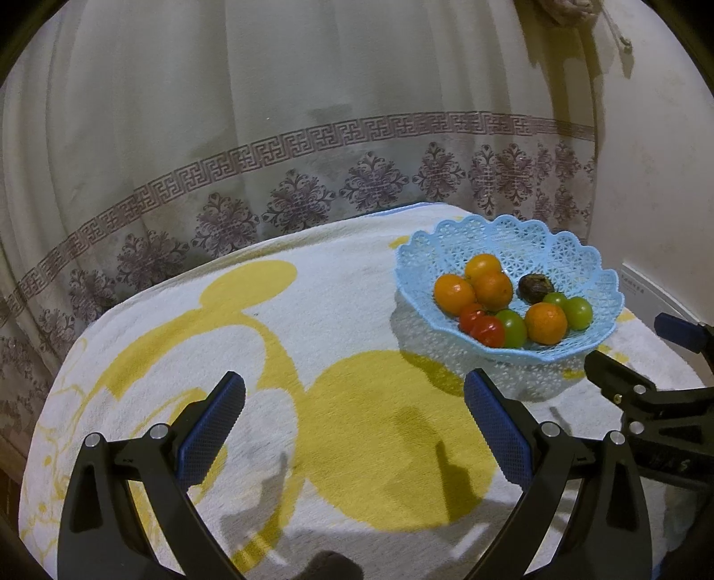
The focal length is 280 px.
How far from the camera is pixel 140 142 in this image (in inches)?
12.41

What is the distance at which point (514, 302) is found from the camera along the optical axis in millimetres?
239

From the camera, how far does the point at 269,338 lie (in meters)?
0.272

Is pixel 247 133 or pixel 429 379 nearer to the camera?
pixel 429 379

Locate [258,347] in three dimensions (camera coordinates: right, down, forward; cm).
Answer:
(-9.7, 5.4, 26.4)

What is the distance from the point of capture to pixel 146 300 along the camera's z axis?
38.0cm

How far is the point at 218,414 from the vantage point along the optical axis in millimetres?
83

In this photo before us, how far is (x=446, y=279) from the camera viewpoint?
0.241 m

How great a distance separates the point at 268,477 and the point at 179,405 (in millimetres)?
125

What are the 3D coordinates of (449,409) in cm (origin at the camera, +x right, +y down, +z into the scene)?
(6.8, 8.3, 17.5)

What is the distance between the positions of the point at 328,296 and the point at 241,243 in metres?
0.301

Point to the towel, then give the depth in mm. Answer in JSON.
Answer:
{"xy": [313, 312], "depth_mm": 293}

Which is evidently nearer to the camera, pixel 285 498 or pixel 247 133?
pixel 285 498

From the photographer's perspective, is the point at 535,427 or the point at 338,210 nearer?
the point at 535,427

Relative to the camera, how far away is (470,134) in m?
0.453

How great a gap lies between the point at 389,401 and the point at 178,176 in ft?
1.585

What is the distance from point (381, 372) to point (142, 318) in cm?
37.1

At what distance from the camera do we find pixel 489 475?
5.06 inches
